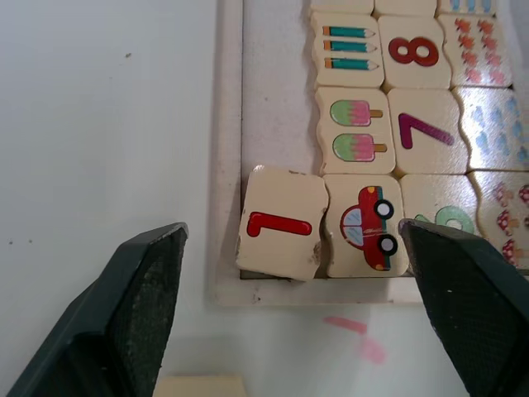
* **width across the wooden tile @ x=285, y=202:** 25 millimetres
* **line length the wooden tile @ x=285, y=202 to the rectangular light-wood puzzle board @ x=278, y=107:** 38 millimetres
* **the rectangular light-wood puzzle board @ x=278, y=107 depth estimate:** 122 millimetres
